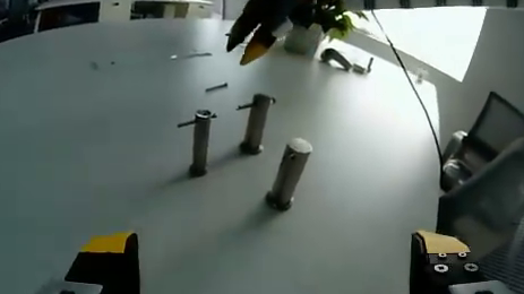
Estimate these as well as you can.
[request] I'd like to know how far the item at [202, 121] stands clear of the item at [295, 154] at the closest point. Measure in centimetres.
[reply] 6
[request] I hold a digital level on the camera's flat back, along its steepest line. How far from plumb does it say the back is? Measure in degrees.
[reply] 34
